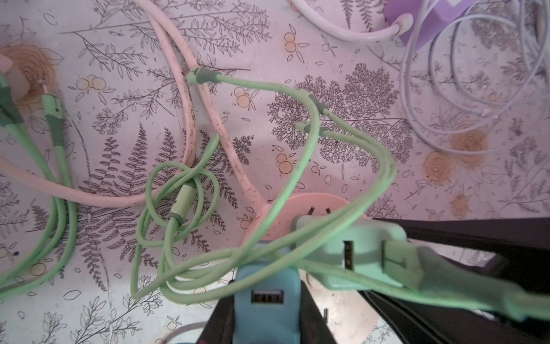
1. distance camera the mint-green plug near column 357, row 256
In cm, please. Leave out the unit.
8.3
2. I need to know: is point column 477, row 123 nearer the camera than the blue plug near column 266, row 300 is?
no
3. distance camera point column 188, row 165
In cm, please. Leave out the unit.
14.3
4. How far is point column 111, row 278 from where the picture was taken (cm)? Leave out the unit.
13.3
